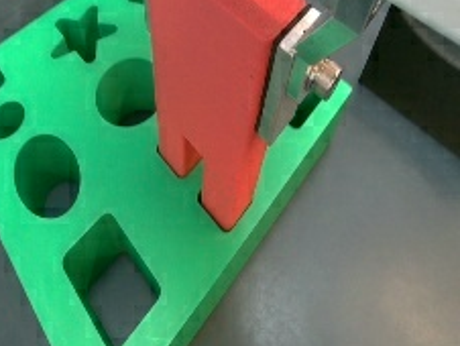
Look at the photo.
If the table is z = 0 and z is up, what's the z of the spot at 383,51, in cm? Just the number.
3.5
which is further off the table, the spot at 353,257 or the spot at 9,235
spot at 9,235
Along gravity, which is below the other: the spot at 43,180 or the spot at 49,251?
spot at 43,180
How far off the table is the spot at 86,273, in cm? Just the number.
1.8
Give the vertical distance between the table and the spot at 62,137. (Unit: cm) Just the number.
4.9
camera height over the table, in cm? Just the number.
22.8
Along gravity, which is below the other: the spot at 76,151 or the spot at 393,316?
spot at 393,316
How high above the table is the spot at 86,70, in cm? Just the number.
4.9
